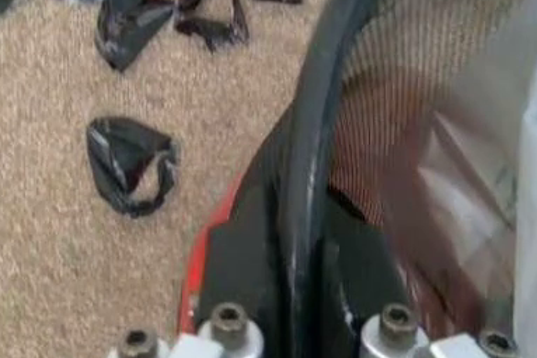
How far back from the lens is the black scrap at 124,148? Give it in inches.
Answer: about 13.7 inches
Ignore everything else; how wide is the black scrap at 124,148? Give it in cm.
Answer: about 6.3 centimetres
